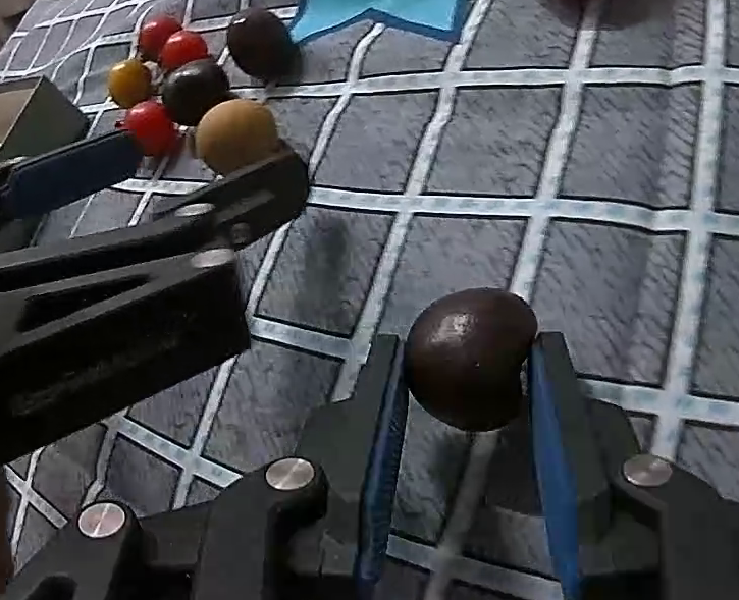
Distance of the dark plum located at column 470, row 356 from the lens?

Approximately 11.4 cm.

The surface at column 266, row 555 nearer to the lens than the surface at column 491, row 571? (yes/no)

Yes.

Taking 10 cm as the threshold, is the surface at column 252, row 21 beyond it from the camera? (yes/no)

Yes.

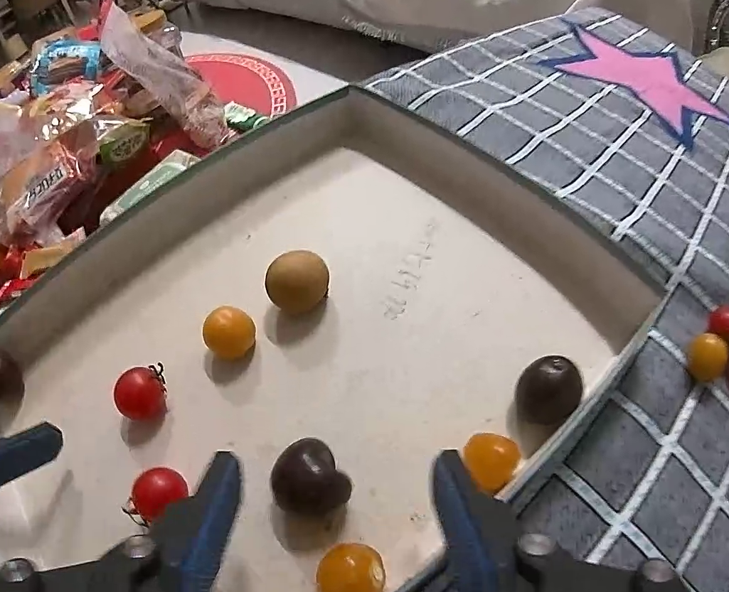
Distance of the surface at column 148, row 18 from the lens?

Approximately 58.2 cm.

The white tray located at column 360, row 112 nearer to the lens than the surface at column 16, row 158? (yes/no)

Yes.

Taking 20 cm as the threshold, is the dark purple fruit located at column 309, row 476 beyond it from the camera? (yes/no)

No.

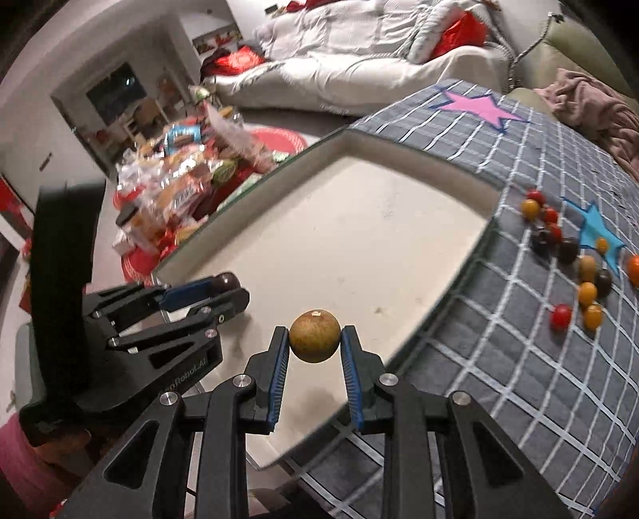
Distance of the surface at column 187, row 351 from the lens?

Approximately 9.9 cm.

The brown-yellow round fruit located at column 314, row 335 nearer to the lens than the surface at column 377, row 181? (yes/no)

Yes.

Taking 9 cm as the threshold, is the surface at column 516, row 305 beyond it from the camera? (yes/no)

Yes.

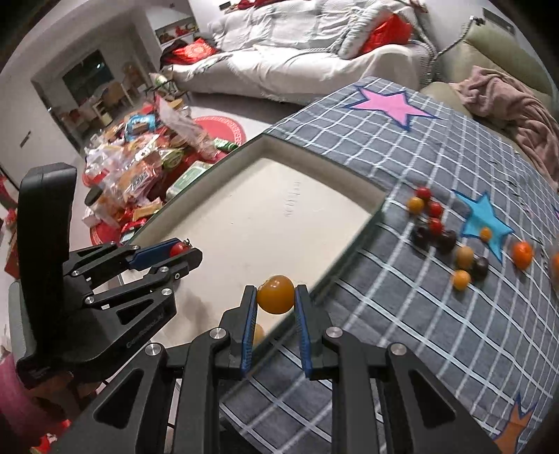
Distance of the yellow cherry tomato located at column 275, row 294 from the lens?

Approximately 10.9 cm.

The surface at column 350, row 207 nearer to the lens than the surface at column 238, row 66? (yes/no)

Yes.

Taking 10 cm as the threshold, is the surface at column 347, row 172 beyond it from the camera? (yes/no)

Yes.

